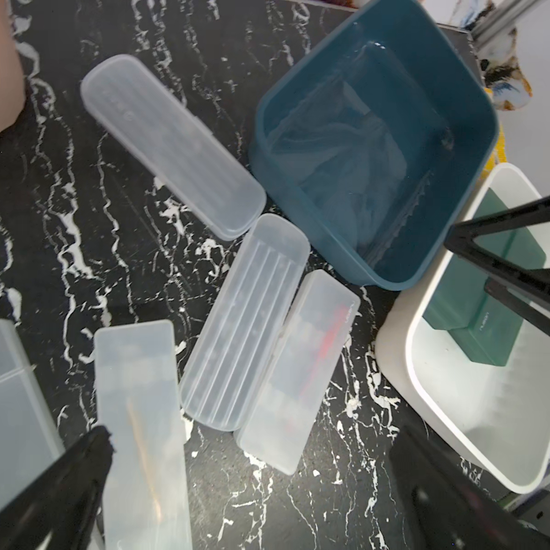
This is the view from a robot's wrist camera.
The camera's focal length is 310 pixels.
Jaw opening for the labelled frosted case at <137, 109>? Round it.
8 cm.
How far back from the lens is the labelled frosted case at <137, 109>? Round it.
32 cm.
